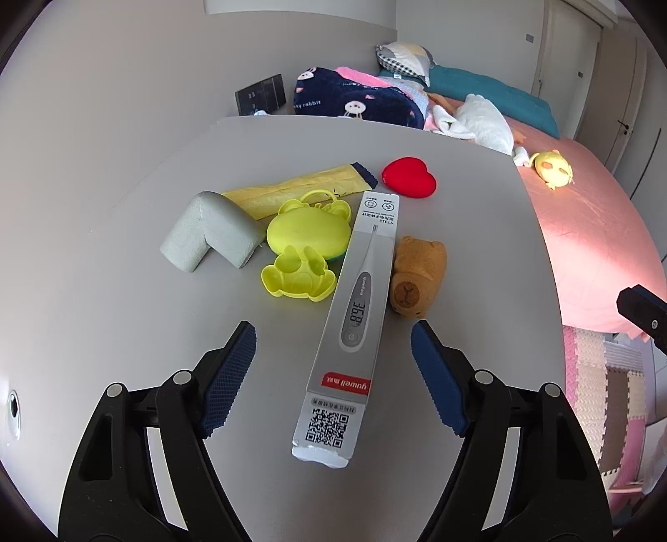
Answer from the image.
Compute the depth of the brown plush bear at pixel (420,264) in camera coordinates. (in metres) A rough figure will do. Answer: 0.13 m.
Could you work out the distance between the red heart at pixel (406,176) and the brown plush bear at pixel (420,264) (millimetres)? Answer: 108 mm.
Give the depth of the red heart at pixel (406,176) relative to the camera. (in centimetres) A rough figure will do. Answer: 21 cm.
